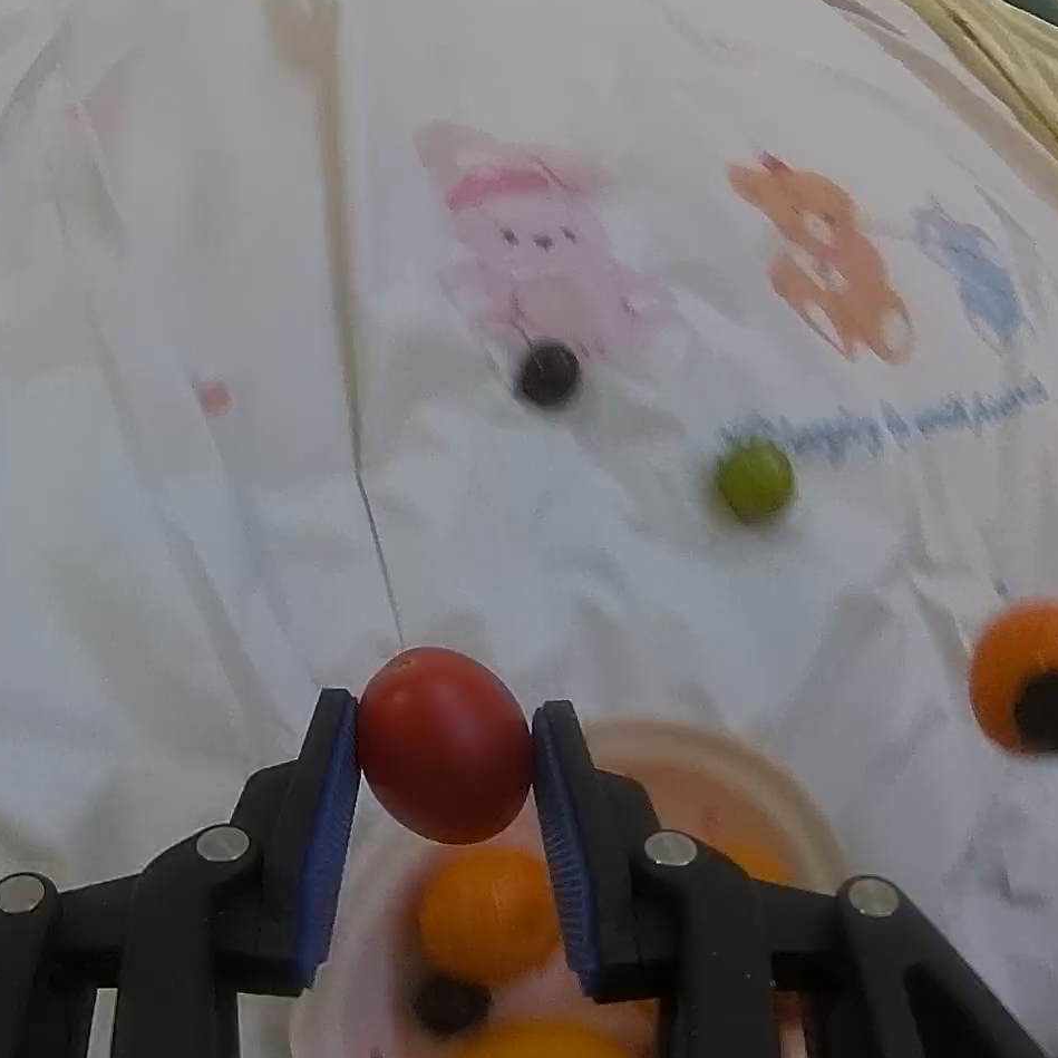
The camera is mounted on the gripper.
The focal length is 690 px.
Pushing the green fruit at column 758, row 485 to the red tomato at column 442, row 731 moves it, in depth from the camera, closer
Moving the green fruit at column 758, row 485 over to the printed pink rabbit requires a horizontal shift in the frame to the left.
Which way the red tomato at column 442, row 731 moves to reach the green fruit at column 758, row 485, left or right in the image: right.
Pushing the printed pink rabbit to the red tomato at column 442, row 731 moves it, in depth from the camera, closer
